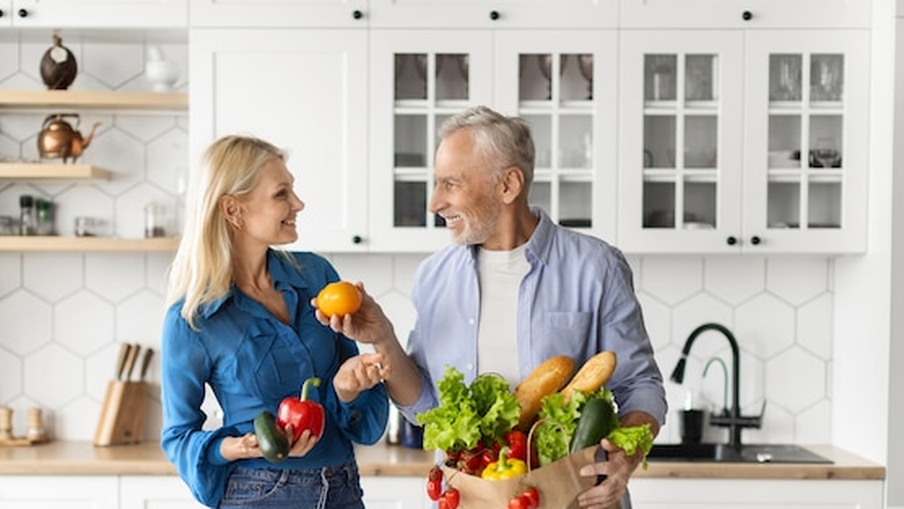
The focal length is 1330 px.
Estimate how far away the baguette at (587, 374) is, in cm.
225.6
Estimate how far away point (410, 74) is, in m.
4.031
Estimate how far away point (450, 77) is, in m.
4.031
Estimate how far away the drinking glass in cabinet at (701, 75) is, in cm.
402.7
